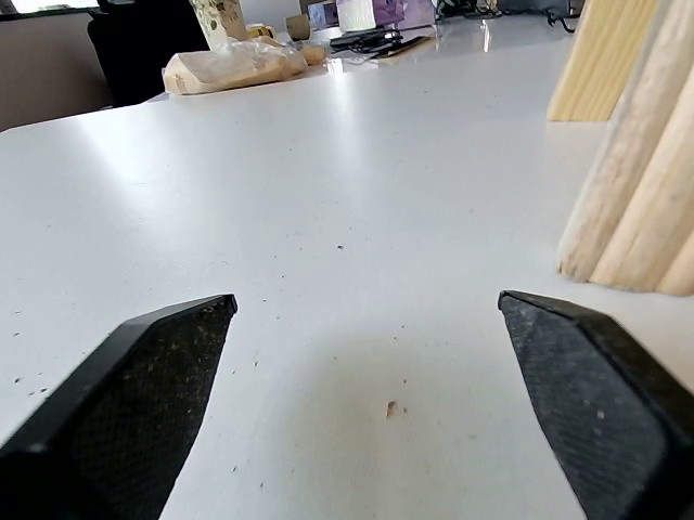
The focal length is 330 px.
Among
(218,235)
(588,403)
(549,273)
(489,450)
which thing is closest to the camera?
(588,403)

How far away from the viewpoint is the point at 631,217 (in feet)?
0.39

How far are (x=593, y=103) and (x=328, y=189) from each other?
211mm

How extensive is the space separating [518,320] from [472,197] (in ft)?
0.39

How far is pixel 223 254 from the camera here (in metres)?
0.18

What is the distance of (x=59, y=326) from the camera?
152 mm

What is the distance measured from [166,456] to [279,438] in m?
0.04

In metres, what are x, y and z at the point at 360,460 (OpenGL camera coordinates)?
(0.001, -0.050, -0.092)

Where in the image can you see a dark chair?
[148, 44]

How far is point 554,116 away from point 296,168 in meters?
0.21

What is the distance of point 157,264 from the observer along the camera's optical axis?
0.588ft

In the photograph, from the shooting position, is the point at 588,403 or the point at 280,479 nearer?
the point at 588,403

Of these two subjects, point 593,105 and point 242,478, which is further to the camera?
point 593,105

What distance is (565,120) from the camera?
10.08 inches

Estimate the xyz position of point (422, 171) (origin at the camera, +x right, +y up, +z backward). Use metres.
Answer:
(0.045, 0.073, -0.220)

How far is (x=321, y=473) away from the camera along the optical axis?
0.297 feet

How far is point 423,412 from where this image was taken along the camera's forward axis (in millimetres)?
100

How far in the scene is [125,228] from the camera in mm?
216
